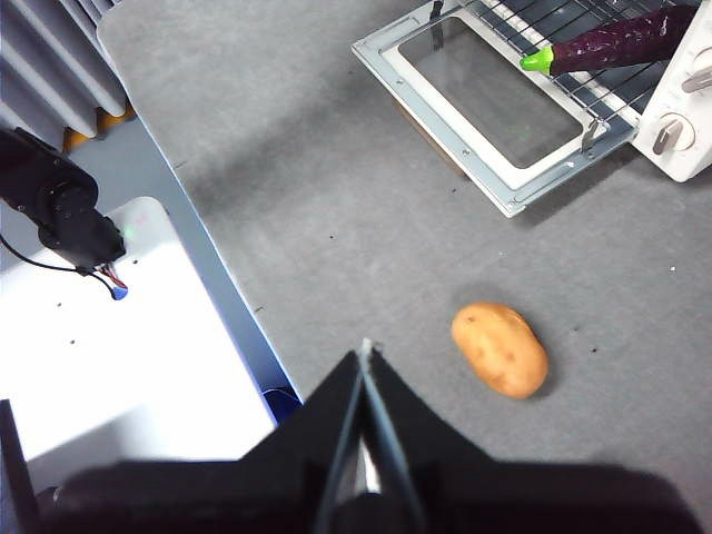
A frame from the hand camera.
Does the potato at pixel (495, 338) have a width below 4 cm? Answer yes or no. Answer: no
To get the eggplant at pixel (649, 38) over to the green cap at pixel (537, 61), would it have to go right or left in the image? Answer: left
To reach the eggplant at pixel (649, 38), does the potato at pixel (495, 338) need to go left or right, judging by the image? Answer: right
